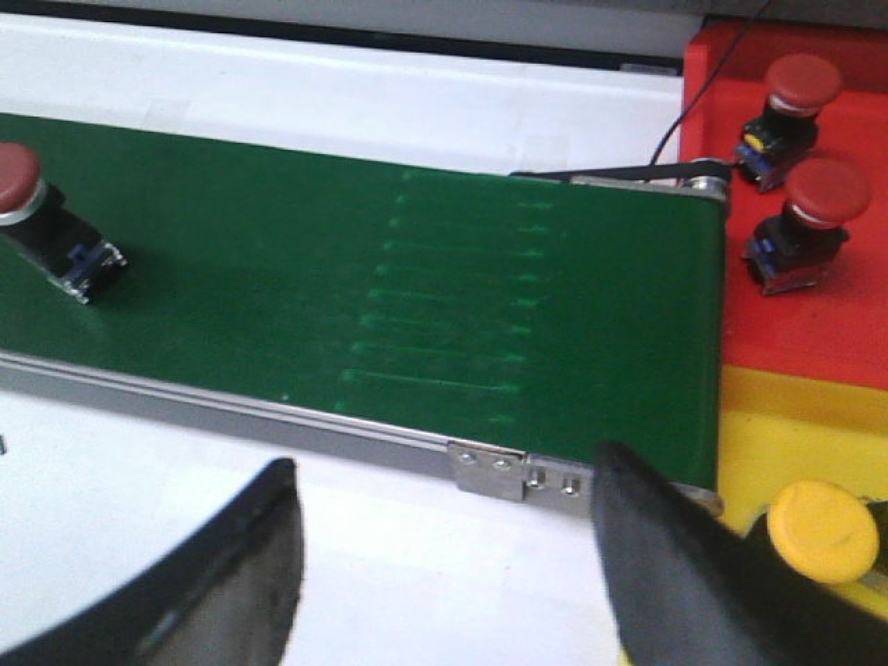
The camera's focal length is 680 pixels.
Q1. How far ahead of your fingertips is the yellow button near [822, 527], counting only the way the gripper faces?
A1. 116 mm more.

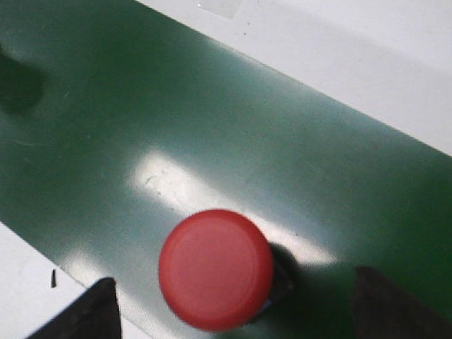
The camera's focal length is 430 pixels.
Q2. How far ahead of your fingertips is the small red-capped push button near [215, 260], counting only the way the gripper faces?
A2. 16 mm more.

